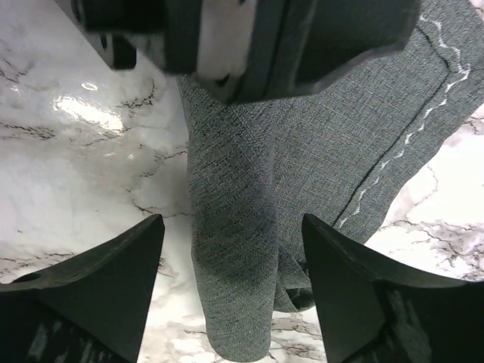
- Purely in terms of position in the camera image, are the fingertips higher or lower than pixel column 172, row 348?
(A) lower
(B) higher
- B
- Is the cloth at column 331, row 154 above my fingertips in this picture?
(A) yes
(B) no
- A
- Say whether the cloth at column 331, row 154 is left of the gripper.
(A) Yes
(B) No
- B
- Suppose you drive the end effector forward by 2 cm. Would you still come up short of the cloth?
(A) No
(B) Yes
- B
